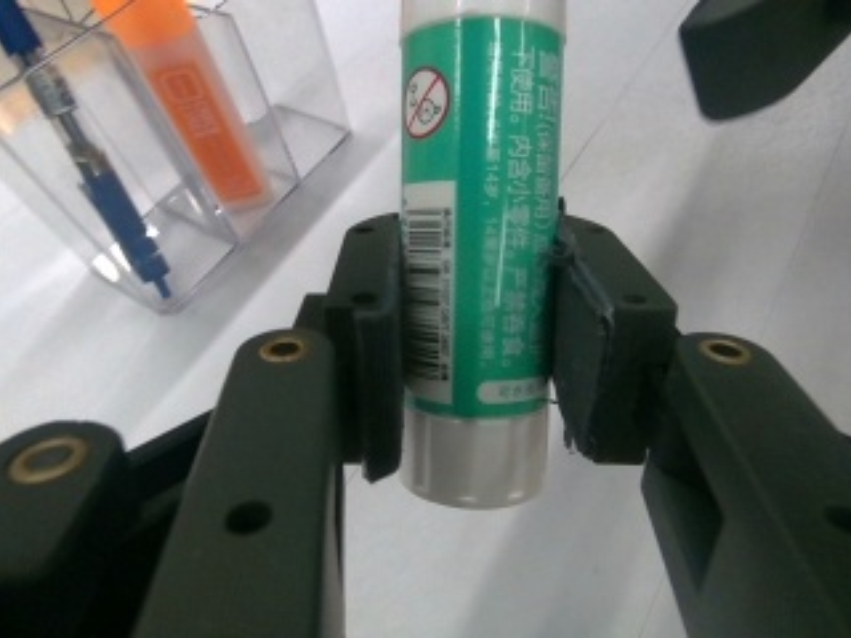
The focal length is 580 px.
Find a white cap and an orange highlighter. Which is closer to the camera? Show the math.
White cap: at (474, 458), depth ~ 9.9 cm
Orange highlighter: at (152, 27), depth ~ 17.8 cm
Comparison: 9.9 < 17.8
Closer to the camera: white cap
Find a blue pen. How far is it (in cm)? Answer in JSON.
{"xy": [102, 187], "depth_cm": 18.8}
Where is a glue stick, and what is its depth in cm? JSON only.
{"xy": [466, 128], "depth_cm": 9.0}
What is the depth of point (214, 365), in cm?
21.5
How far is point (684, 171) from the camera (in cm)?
23.8
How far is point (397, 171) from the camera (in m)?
0.262
